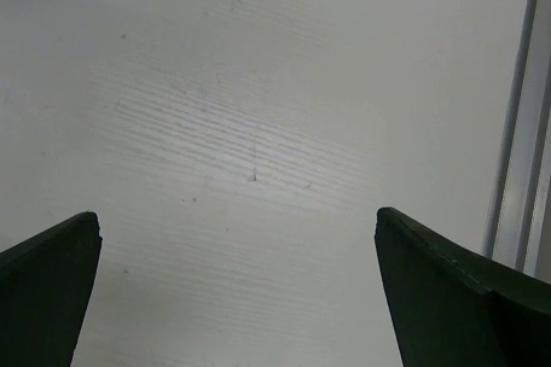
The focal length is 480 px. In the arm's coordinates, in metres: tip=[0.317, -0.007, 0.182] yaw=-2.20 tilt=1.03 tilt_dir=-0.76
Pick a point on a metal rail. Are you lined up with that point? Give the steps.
Metal rail: pixel (541, 71)
Going straight down, the gripper lands at: (191, 226)
Gap right in the image ≈ 0.289 m
Gap up in the image ≈ 0.125 m
Image right, in the arm's axes = (cos(yaw), sin(yaw)) = (cos(-2.20), sin(-2.20)) = (-0.589, -0.808)
Image up, in the arm's axes = (-sin(yaw), cos(yaw)) = (0.808, -0.589)
Move = gap right * image right + gap up * image up = 0.289 * (-0.589, -0.808) + 0.125 * (0.808, -0.589) = (-0.069, -0.307) m
New position = tip + move = (0.317, -0.007) + (-0.069, -0.307) = (0.248, -0.314) m
Distance to move = sqrt((-0.069)^2 + (-0.307)^2) = 0.315 m
Lined up (within 0.02 m)? 0.315 >= 0.02, so no
